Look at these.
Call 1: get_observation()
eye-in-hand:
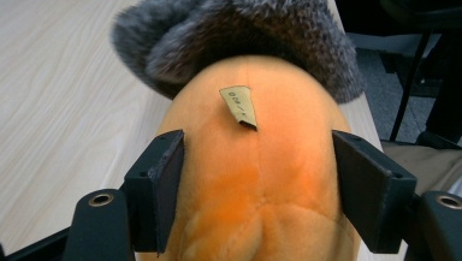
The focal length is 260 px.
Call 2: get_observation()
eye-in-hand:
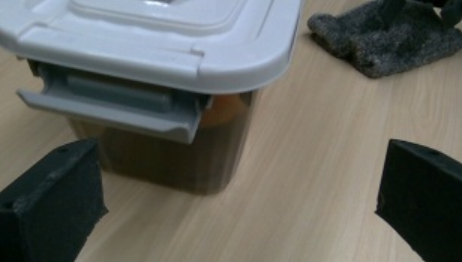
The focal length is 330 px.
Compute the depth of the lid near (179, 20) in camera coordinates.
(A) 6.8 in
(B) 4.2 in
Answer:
A
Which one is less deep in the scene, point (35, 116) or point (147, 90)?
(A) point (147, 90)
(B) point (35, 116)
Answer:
A
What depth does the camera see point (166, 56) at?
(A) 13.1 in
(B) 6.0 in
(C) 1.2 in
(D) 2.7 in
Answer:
B
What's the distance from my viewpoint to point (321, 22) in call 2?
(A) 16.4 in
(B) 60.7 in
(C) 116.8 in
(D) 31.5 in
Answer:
A
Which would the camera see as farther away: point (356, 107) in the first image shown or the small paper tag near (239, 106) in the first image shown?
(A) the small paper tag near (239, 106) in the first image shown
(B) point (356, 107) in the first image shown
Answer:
B
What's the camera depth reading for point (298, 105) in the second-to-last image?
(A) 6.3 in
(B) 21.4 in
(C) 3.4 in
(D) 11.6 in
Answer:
C
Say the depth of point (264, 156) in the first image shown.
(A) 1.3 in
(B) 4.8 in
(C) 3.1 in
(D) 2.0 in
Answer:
C
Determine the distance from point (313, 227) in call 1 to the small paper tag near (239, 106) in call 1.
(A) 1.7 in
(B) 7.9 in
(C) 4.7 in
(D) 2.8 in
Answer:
A
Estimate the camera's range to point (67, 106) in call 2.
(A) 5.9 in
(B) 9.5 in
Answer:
A
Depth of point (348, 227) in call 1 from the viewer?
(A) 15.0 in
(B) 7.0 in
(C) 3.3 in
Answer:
C
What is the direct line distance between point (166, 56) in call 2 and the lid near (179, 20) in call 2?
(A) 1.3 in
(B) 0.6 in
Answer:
A
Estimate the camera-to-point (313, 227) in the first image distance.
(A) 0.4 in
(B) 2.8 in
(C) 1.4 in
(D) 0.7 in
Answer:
B
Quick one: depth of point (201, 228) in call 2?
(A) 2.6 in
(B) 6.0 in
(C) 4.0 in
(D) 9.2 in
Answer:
D
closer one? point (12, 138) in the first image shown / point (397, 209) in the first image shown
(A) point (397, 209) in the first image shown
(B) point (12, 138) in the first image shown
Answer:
A
